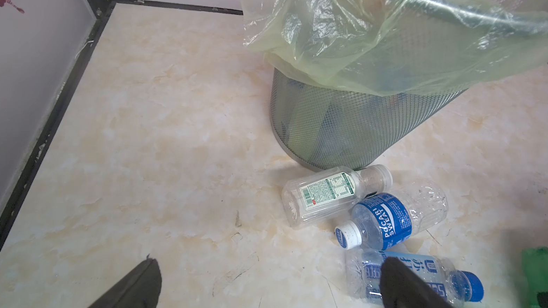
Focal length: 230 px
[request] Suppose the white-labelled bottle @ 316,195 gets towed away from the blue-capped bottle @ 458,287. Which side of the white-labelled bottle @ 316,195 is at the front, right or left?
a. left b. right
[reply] a. left
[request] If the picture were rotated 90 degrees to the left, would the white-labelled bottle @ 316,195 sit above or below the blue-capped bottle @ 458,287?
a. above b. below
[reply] b. below
